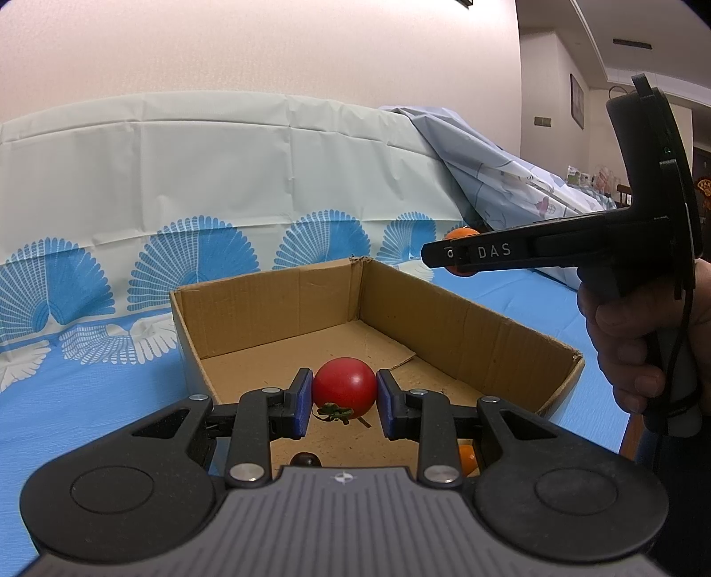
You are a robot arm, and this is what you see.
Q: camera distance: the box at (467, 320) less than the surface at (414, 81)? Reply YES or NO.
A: YES
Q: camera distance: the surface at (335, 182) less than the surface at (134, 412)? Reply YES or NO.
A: NO
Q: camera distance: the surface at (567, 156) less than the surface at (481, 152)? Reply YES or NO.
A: NO
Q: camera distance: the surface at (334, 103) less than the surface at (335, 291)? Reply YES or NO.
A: NO
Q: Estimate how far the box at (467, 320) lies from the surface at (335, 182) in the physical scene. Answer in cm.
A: About 52 cm
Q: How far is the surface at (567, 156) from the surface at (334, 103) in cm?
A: About 290 cm
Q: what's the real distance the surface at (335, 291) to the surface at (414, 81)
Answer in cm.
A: About 101 cm
